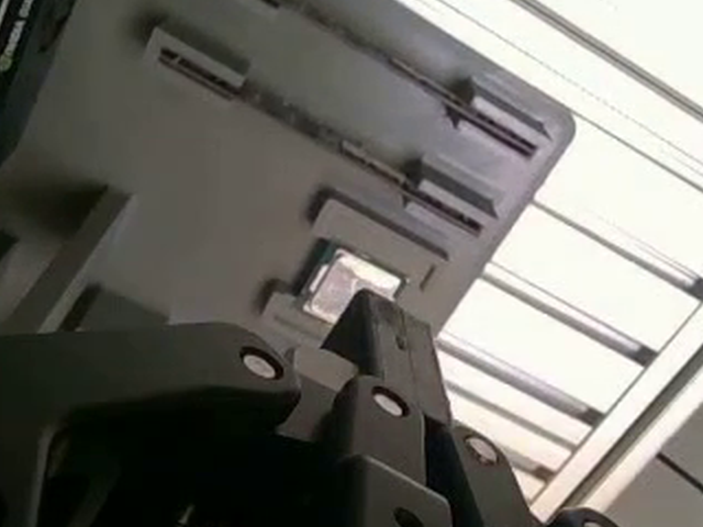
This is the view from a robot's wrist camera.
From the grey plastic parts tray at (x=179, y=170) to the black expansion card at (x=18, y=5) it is 10.4 cm.
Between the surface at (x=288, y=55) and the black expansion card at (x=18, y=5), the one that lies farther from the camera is the surface at (x=288, y=55).
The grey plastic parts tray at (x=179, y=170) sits 35.4 cm from the camera.
